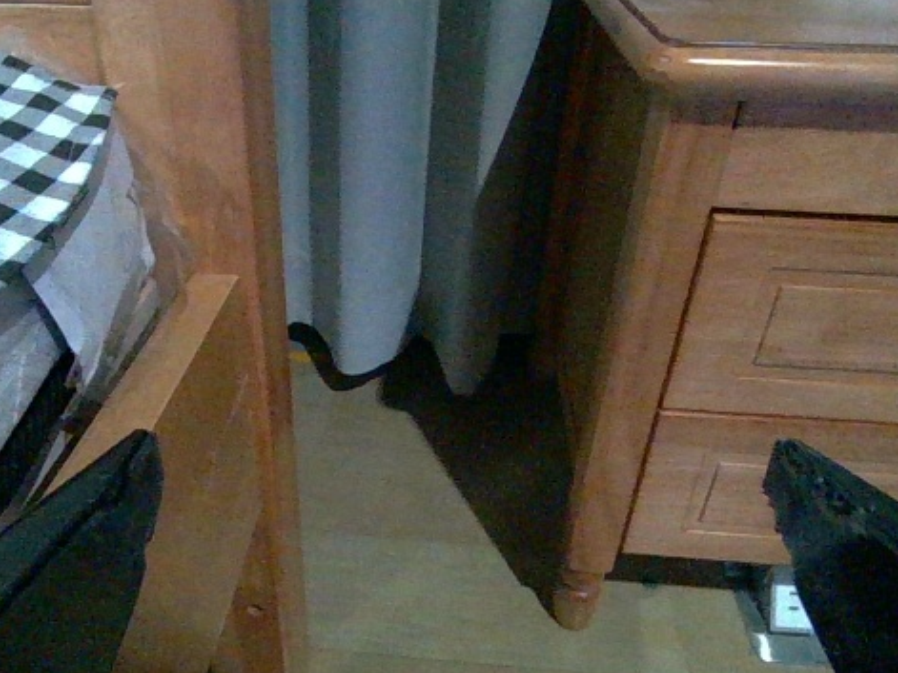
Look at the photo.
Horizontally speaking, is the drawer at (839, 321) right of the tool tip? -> Yes.
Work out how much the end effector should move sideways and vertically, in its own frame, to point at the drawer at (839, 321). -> Right by 26.4 cm / down by 16.9 cm.
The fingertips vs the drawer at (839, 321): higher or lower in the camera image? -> Lower.
